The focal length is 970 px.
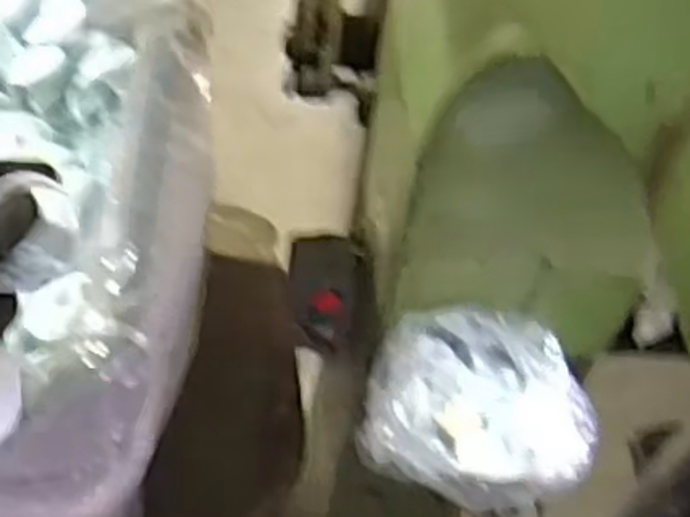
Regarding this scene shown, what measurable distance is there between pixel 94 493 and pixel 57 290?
0.409 ft

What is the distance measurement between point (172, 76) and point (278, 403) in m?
0.408

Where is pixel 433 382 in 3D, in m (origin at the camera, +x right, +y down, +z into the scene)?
(0.057, 0.082, 0.658)

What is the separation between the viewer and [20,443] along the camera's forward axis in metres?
0.452

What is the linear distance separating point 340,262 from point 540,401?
183mm

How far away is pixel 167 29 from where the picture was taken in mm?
624

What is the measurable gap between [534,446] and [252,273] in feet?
1.221

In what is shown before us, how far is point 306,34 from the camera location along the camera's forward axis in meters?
0.724

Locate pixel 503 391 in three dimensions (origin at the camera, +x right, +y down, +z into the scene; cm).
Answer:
(10.0, 8.5, 64.5)

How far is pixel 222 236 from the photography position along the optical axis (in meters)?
1.047

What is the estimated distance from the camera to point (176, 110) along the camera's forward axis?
1.921 ft

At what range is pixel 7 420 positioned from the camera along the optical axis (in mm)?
360

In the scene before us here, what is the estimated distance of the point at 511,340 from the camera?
2.069 ft

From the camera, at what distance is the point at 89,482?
21.45 inches

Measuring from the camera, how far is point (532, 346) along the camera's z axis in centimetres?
62.5

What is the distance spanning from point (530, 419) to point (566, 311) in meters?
0.074

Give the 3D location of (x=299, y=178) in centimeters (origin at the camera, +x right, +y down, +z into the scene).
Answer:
(-11.9, -20.7, 250.1)

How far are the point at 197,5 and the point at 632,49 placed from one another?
0.393m
